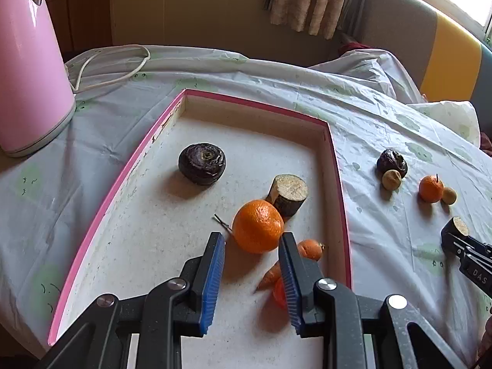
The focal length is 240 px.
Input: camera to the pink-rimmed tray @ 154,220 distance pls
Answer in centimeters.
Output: Approx. 18.5 cm.
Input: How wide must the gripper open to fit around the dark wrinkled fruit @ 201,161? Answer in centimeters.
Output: Approx. 4.2 cm.
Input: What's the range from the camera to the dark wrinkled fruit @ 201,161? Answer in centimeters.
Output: Approx. 20.8 cm.
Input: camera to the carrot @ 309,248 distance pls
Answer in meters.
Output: Approx. 0.172 m.
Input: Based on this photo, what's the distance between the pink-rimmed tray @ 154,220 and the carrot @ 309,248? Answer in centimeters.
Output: Approx. 12.7 cm.
